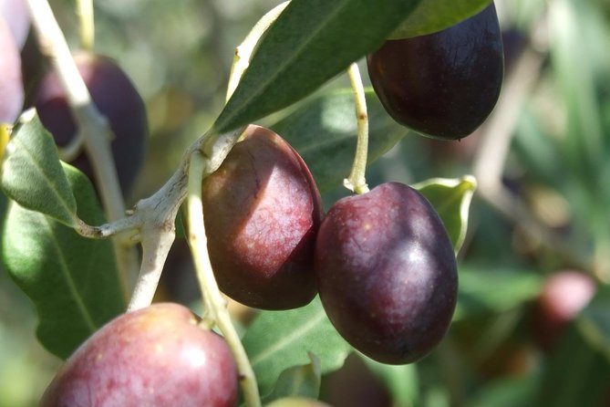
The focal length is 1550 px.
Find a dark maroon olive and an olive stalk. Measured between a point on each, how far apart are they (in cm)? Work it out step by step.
Dark maroon olive: pixel (263, 224), depth ~ 17.7 cm
Olive stalk: pixel (362, 134), depth ~ 18.6 cm
Gap across the image ~ 1.6 cm
Depth gap = 18.6 - 17.7 = 0.9 cm
Straight-line distance = sqrt(gap across the image**2 + depth gap**2) = sqrt(1.6**2 + 0.9**2) = 1.8 cm
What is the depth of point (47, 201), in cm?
18.0
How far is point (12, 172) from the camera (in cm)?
17.4
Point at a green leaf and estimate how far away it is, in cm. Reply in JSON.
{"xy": [337, 134], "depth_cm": 22.0}
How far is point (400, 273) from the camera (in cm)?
17.1
